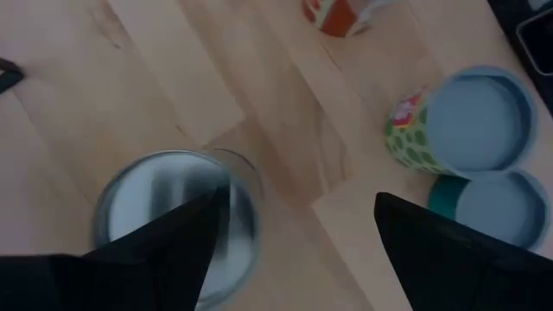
Relative to the jaws and in their own frame, the green-dotted can at (461, 125) is 96 millimeters right, 18 millimeters up and 61 millimeters forward.
Relative to the jaws and in their own frame, the small grey-topped metal can at (174, 175) is 51 millimeters left, 12 millimeters up and 3 millimeters forward.
